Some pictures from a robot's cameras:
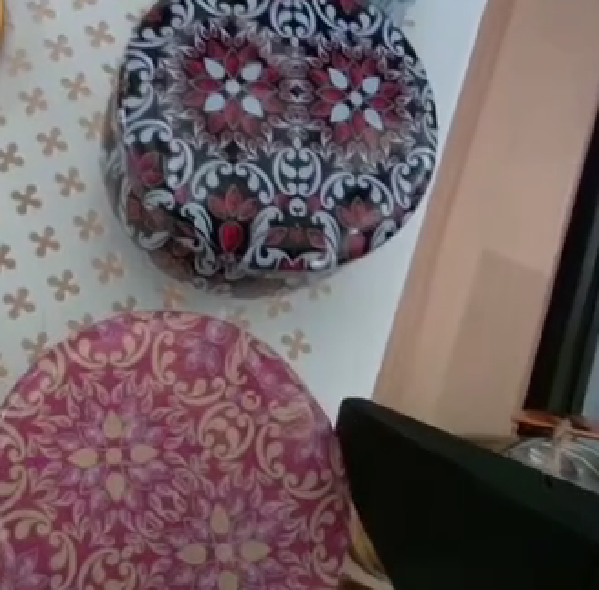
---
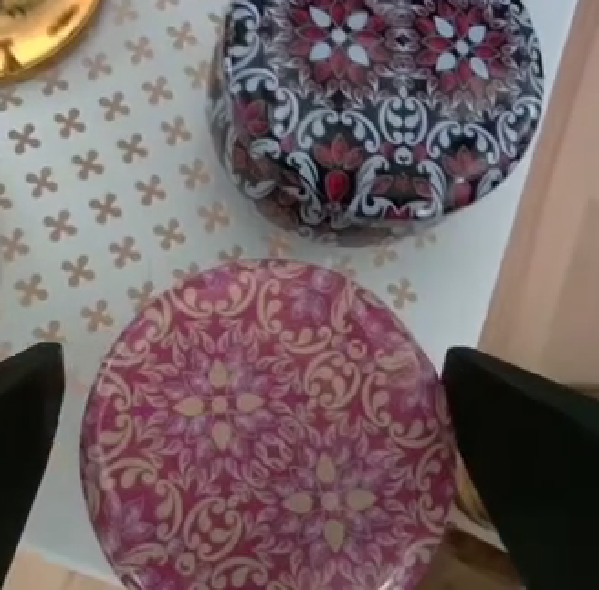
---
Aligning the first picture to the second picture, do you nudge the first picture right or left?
right
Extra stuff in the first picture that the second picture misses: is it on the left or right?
right
